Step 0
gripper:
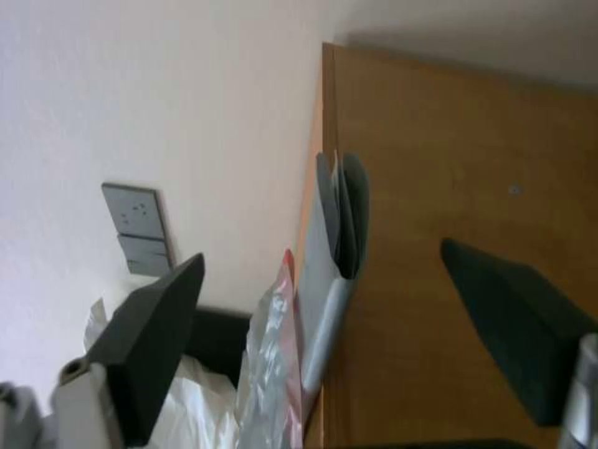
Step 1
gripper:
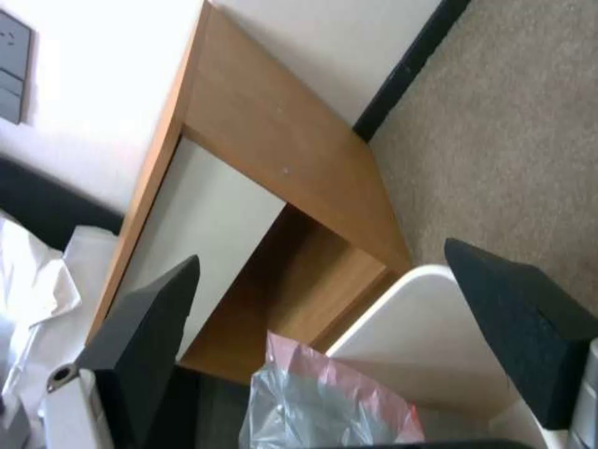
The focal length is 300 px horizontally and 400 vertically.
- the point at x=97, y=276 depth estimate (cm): 65.9
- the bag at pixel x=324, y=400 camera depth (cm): 26.2
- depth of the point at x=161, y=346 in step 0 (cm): 9.0
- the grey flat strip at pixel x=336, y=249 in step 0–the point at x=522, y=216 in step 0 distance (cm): 19.2
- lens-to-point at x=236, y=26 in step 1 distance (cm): 57.8
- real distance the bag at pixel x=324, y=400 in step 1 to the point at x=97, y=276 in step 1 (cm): 61.3
